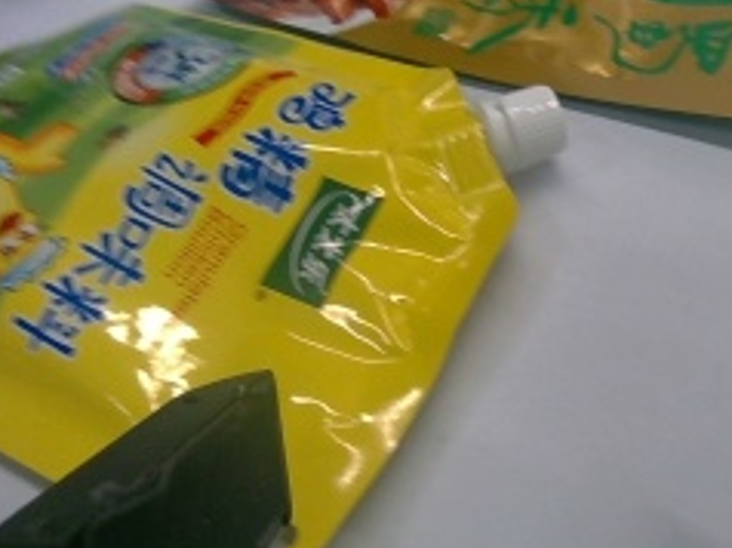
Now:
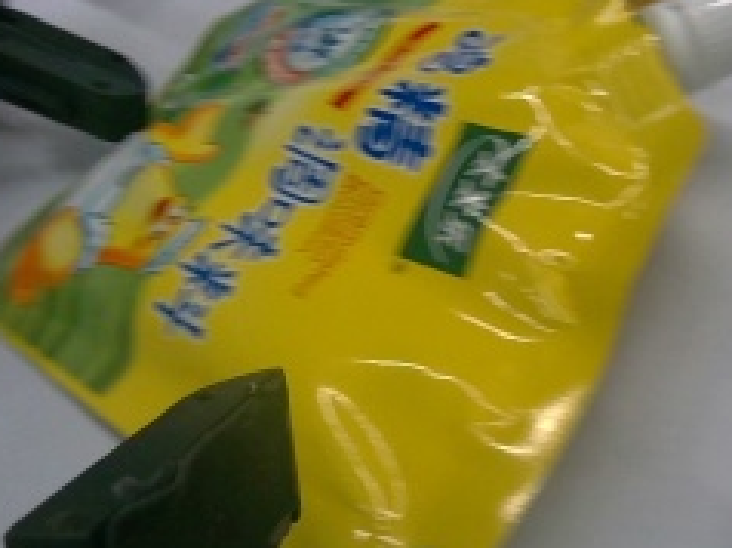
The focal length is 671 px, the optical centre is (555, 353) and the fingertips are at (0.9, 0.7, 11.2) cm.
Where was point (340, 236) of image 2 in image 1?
[204, 263]
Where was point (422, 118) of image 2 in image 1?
[286, 168]
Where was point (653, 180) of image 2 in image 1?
[479, 240]
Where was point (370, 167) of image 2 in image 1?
[233, 203]
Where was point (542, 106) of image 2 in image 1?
[390, 171]
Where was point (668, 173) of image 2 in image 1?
[492, 236]
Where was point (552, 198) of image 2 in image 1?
[397, 251]
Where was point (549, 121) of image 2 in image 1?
[395, 185]
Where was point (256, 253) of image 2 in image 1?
[123, 278]
